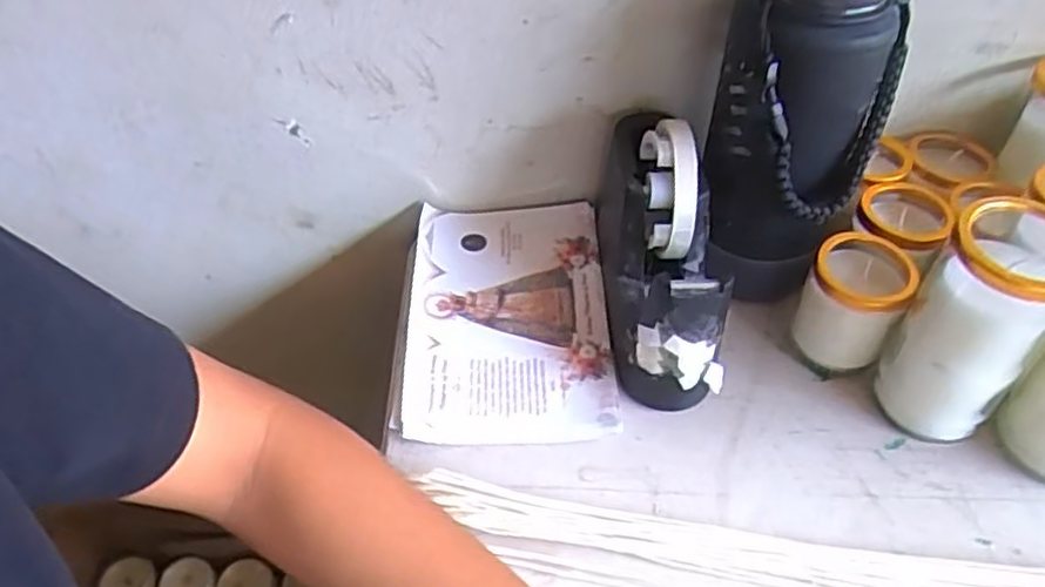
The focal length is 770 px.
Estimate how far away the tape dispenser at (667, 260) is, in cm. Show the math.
Opposite edges: (647, 112), (683, 411)
Actual size ≈ 19.4 cm
Apparent size = √((683 − 647)² + (411 − 112)²) = 301 px
Distance = focal length × actual size ÷ apparent size = 770 × 19.4 ÷ 301 = 49.6 cm
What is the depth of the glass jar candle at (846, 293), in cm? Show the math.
Opposite edges: (879, 238), (824, 370)
Actual size ≈ 9.3 cm
Apparent size = √((879 − 824)² + (370 − 238)²) = 143 px
Distance = focal length × actual size ÷ apparent size = 770 × 9.3 ÷ 143 = 50.1 cm
